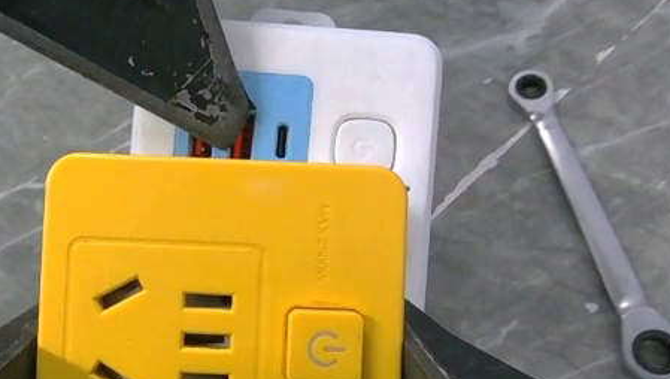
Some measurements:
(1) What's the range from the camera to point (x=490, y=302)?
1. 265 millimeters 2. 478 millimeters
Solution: 1.
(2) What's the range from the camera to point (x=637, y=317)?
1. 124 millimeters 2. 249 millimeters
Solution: 2.
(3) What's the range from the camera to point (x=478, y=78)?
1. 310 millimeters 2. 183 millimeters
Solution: 1.
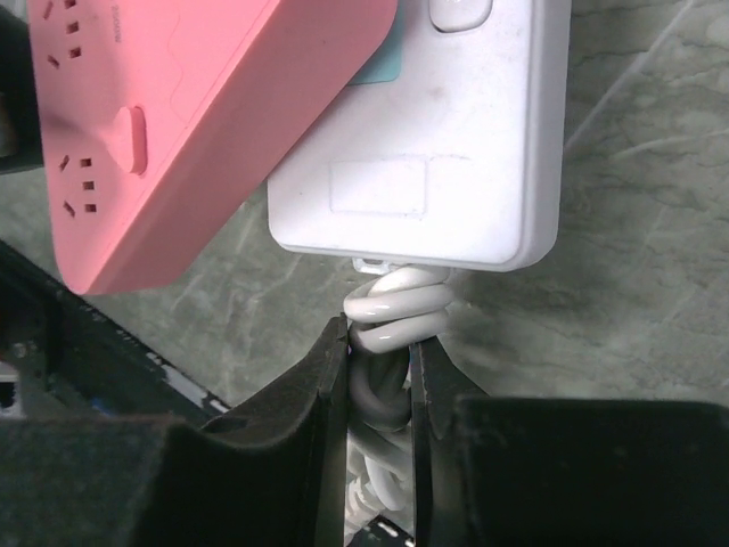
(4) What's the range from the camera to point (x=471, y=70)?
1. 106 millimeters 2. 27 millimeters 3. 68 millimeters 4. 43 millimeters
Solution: 1.
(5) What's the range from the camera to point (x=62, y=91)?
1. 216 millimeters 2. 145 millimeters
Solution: 2.
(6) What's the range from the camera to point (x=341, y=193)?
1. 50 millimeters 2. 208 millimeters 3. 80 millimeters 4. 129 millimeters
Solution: 4.
